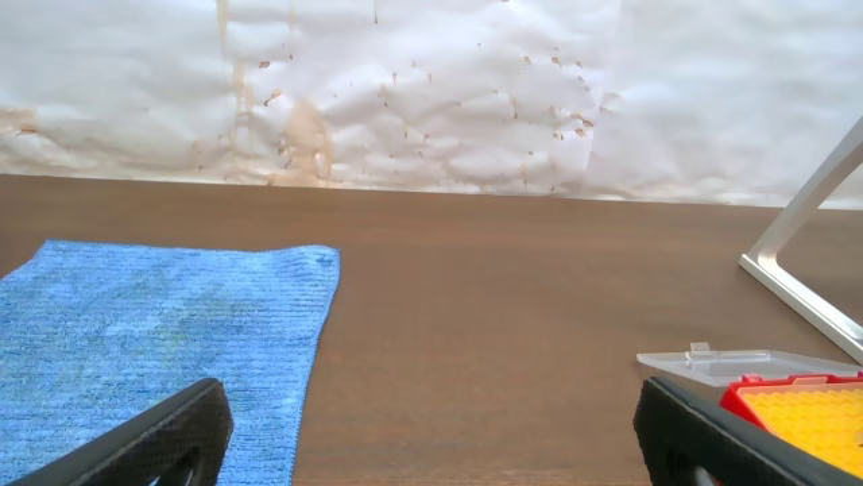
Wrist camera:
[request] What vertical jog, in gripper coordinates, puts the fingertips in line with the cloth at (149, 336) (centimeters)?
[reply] Down by 14.4 cm
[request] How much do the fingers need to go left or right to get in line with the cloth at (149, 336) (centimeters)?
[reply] Left by 22.9 cm
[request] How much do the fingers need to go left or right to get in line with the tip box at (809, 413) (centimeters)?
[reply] Right by 21.3 cm
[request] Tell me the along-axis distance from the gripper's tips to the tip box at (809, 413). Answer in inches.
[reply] Roughly 4.8 in
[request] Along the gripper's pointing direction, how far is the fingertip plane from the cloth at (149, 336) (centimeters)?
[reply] Roughly 18.9 cm
